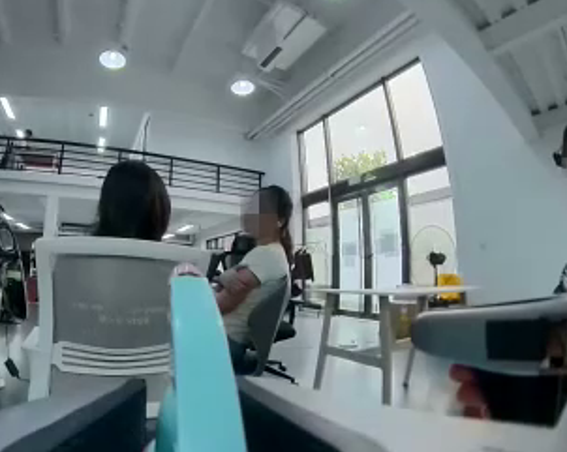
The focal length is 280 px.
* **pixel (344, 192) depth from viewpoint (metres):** 5.40
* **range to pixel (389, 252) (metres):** 4.80
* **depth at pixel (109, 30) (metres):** 3.97
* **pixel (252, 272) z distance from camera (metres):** 1.06
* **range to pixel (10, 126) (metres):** 3.84
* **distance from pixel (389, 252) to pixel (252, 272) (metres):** 4.17
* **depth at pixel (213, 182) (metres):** 5.96
